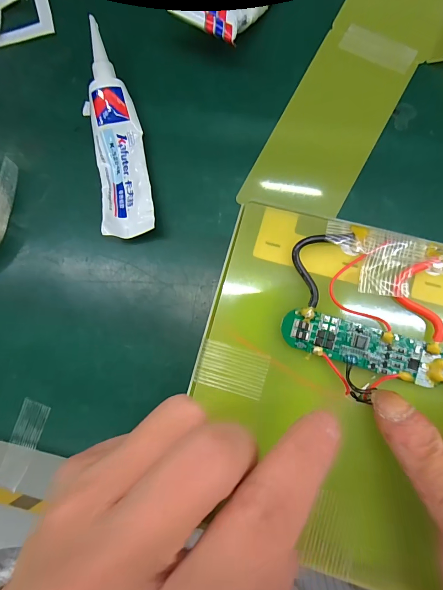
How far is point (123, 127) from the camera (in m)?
0.22
